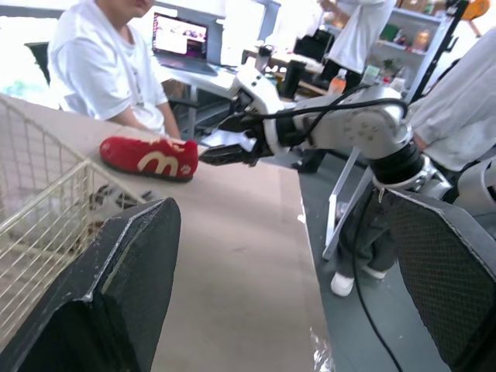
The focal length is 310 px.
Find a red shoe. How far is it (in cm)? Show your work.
Position in the image: (163, 159)
Edge pixels: (100, 151), (198, 163)
Apparent size = √((198 − 100)² + (163 − 151)²) = 99 px
True size ≈ 16.1 cm
Depth = focal length × true size ÷ apparent size = 310 × 16.1 ÷ 99 = 50.4 cm
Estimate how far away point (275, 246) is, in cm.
44.0
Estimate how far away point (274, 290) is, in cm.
37.0
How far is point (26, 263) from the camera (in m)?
0.303
